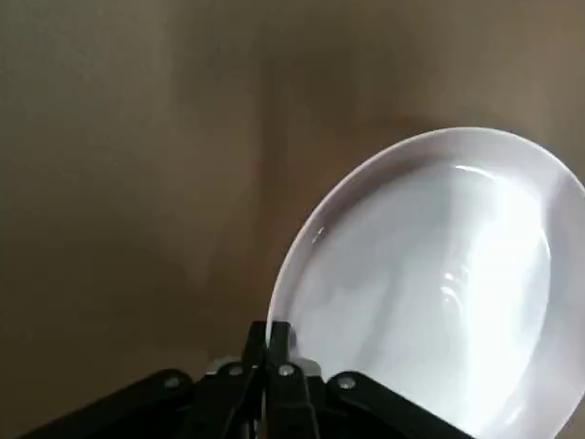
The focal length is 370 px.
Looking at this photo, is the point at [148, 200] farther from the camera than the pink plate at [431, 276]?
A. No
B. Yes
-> A
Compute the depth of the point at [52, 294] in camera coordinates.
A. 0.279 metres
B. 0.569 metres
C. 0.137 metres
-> C
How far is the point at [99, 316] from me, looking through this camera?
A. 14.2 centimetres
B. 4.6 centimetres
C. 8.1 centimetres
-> A
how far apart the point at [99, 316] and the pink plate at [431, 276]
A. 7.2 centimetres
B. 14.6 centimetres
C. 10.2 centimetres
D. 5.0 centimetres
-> B
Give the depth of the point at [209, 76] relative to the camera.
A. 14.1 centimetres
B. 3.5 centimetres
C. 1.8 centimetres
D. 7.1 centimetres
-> A
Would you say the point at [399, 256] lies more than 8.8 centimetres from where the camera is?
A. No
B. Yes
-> B
